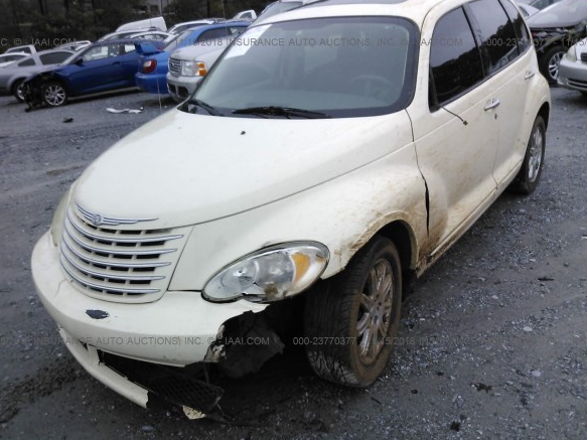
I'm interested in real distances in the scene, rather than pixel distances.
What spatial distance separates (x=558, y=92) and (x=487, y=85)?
24.1 feet

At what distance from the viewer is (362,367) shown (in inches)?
103

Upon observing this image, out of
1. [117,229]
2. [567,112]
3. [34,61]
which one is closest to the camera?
[117,229]

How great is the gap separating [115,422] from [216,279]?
1.03 m

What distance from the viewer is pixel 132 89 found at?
1452 centimetres

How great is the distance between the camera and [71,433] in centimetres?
258

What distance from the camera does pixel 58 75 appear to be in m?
13.2

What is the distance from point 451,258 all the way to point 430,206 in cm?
120

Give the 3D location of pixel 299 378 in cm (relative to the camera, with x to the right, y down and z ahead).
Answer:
(3, 84, 282)

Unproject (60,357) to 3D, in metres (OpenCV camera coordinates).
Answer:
(-1.39, 0.82, 3.16)

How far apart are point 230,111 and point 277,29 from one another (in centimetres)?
86

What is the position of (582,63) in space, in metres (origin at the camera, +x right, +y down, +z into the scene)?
(4.51, -2.43, 8.37)

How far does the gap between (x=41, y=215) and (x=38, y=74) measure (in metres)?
9.24

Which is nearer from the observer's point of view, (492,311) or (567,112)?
(492,311)

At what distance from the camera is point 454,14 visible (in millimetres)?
3623

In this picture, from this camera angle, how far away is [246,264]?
2211 millimetres

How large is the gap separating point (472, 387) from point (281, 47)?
239 cm

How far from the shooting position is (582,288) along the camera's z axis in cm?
355

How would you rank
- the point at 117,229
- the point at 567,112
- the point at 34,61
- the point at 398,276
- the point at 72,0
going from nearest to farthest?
the point at 117,229, the point at 398,276, the point at 567,112, the point at 34,61, the point at 72,0

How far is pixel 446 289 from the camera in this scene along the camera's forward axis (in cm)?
363

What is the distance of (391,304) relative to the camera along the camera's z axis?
287 cm

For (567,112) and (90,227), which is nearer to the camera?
(90,227)

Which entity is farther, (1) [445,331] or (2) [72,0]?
(2) [72,0]
